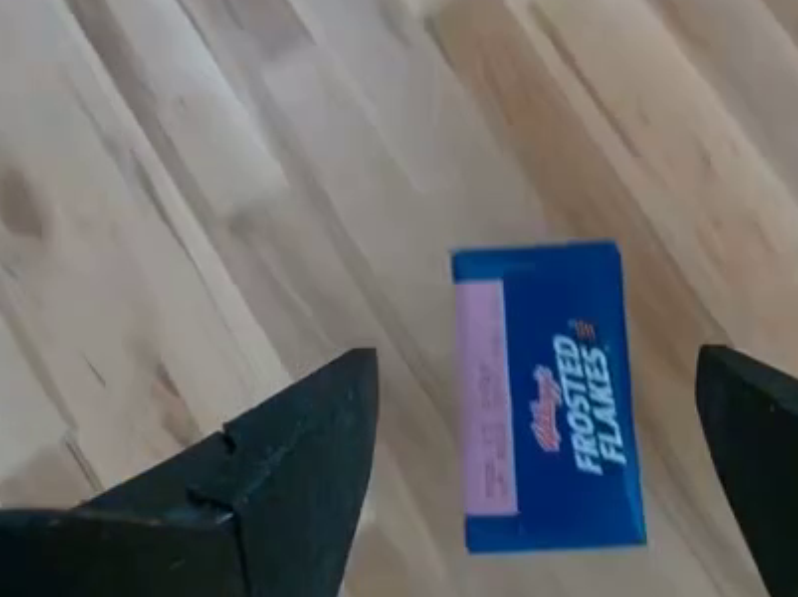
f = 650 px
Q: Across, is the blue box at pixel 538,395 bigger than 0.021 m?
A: Yes
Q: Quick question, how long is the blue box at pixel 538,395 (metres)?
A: 0.070 m
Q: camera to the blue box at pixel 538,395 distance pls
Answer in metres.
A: 0.152 m
